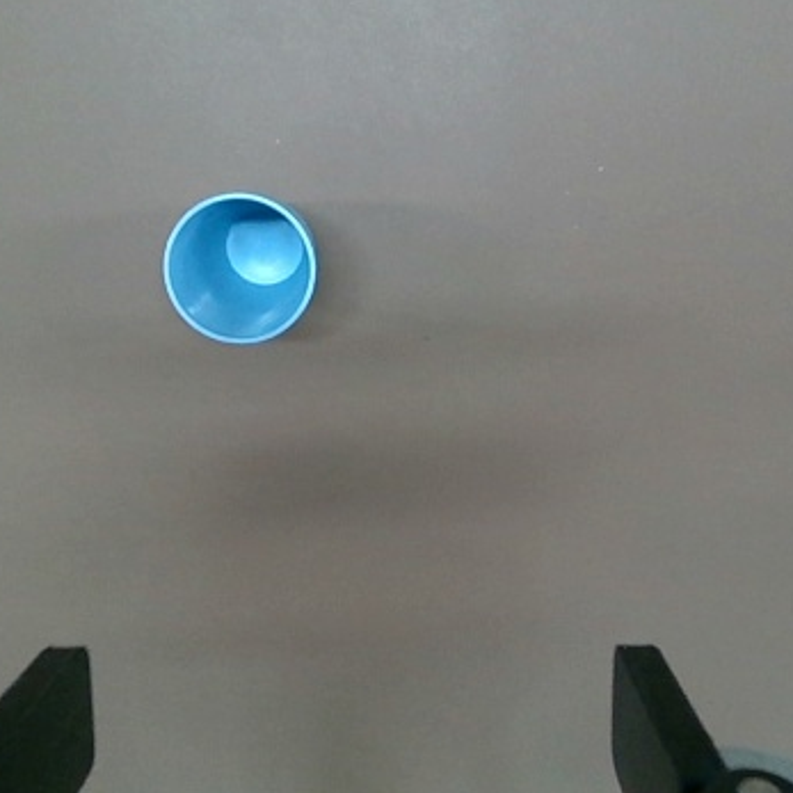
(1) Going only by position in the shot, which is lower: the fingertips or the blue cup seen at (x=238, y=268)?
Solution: The fingertips.
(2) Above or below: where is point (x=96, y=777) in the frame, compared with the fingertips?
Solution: Below.
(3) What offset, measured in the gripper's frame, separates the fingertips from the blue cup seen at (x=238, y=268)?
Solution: 9.9 centimetres left, 6.6 centimetres up, 39.8 centimetres forward.
